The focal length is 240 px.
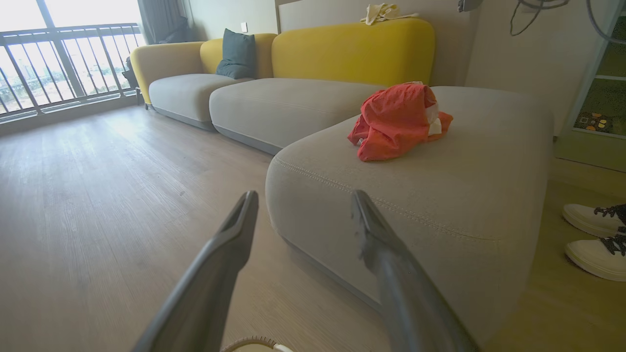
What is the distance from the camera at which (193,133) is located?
181.2 cm

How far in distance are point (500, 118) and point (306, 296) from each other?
0.732 m

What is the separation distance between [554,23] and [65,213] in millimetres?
2509

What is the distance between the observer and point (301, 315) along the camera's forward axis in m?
0.587

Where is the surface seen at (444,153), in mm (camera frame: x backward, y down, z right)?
(-493, -32, 276)

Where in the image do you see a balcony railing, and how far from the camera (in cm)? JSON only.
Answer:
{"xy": [59, 64], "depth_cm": 242.1}

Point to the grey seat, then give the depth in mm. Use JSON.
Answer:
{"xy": [440, 195], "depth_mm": 395}

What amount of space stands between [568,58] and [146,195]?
2194 millimetres

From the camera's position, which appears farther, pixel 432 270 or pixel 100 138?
pixel 100 138

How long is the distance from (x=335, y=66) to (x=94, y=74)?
295.3cm

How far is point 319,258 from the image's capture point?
0.586m

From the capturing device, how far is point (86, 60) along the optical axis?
2.572 m

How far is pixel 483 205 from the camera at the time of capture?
371 mm

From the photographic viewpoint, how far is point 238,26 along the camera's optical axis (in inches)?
92.23

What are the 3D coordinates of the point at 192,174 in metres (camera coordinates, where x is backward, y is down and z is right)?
(-1.247, 0.029, -0.618)

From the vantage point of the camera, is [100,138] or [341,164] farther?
[100,138]

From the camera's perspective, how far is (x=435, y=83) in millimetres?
1372

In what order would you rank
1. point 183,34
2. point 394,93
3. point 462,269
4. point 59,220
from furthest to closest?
point 183,34, point 59,220, point 394,93, point 462,269

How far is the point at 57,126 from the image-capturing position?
7.564 feet
